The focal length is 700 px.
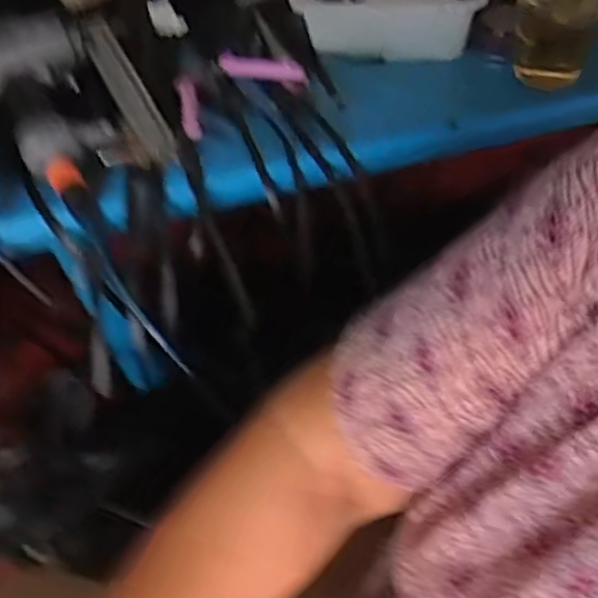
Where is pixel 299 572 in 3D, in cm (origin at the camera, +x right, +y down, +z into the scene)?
(0.1, 13.8, 35.9)

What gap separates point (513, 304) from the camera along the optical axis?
0.253 metres

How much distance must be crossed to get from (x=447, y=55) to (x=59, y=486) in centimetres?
70.6

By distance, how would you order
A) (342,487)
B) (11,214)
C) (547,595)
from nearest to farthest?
(547,595)
(342,487)
(11,214)

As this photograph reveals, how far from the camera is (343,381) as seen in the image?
1.081 feet

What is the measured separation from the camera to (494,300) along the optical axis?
26.0cm

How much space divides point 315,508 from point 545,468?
152 mm

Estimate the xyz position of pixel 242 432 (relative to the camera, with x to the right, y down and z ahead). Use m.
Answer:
(-0.029, 0.070, 0.368)

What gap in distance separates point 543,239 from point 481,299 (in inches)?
1.46

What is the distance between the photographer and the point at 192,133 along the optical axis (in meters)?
0.688

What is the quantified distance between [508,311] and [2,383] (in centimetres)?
109.1

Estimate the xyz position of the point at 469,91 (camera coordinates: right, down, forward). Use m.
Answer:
(0.189, -0.230, 0.756)

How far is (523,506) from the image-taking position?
0.857 ft

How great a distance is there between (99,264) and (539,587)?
51.0cm

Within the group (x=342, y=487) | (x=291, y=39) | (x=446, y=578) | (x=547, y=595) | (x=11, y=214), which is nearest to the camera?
(x=547, y=595)

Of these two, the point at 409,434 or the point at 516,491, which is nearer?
the point at 516,491

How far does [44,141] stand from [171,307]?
0.647 feet

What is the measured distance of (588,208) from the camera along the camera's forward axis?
0.228 metres

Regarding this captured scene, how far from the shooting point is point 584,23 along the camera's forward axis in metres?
0.654

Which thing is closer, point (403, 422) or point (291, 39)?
point (403, 422)

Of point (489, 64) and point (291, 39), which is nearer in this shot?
point (489, 64)

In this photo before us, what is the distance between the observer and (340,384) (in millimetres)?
330

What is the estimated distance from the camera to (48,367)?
3.911ft
